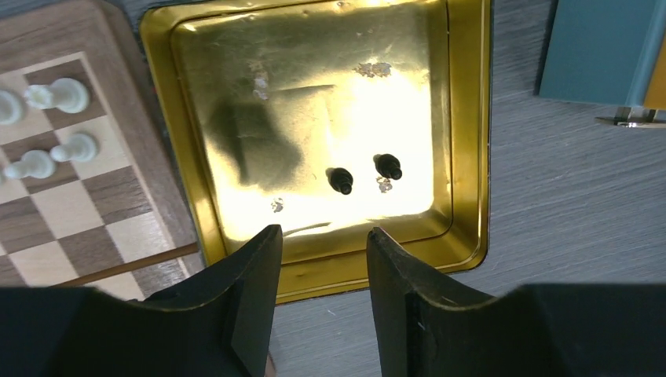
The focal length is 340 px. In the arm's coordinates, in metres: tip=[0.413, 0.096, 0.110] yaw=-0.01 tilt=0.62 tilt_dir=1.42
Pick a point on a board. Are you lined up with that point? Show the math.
Board: pixel (93, 217)
Spot straight below the gripper: (310, 185)
Gap right in the picture ~ -0.132 m
Gap up in the picture ~ -0.011 m
Picture right, in the arm's axes = (cos(yaw), sin(yaw)) = (cos(-0.01), sin(-0.01)) = (1.000, -0.010)
Picture up, in the arm's axes = (-sin(yaw), cos(yaw)) = (0.010, 1.000)
Move = gap right * picture right + gap up * picture up = -0.132 * (1.000, -0.010) + (-0.011) * (0.010, 1.000) = (-0.132, -0.010) m
New position = tip + move = (0.413, 0.096) + (-0.132, -0.010) = (0.281, 0.086) m
Length of the move = sqrt((-0.132)**2 + (-0.010)**2) = 0.132 m
Lined up (within 0.02 m)? 0.132 >= 0.02, so no
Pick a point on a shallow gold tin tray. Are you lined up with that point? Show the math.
Shallow gold tin tray: pixel (306, 86)
Spot straight below the gripper: (310, 185)
Gap right in the picture ~ -0.003 m
Gap up in the picture ~ 0.065 m
Picture right, in the arm's axes = (cos(yaw), sin(yaw)) = (cos(-0.01), sin(-0.01)) = (1.000, -0.010)
Picture up, in the arm's axes = (-sin(yaw), cos(yaw)) = (0.010, 1.000)
Move = gap right * picture right + gap up * picture up = -0.003 * (1.000, -0.010) + 0.065 * (0.010, 1.000) = (-0.002, 0.065) m
New position = tip + move = (0.413, 0.096) + (-0.002, 0.065) = (0.411, 0.161) m
Length of the move = sqrt((-0.002)**2 + 0.065**2) = 0.065 m
Lined up (within 0.02 m)? 0.065 >= 0.02, so no
